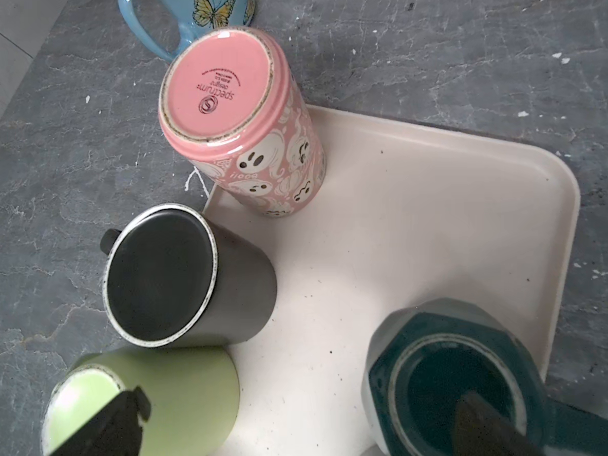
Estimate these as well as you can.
Prompt: If the camera swivels sideways, in which direction, left or right, is the green mug at <157, 409> lost before it is ever centred?
1: right
2: left
Response: 1

Prompt: If the dark grey-teal mug at <451, 382> were moved to the opposite side of the gripper, would it then be to the left of the gripper from the camera's view?
1: no
2: yes
Response: 2

Prompt: Relative to the dark grey-teal mug at <451, 382>, does the green mug at <157, 409> belong to the background or the foreground of the shot?
1: the foreground
2: the background
Response: 2

Prompt: Pick true or false: in the wrist camera view, the gripper is to the right of the dark grey-teal mug at <451, 382>.
1: true
2: false
Response: 2

Prompt: Which side edge, right or left, could the tray at <414, 222> reach only after the longer sideways trip?
1: left
2: right
Response: 1

Prompt: In a depth visualization where nearer surfaces are drawn brighter, which would appear darker, the dark grey-teal mug at <451, 382> or the green mug at <157, 409>?
1: the green mug
2: the dark grey-teal mug
Response: 1

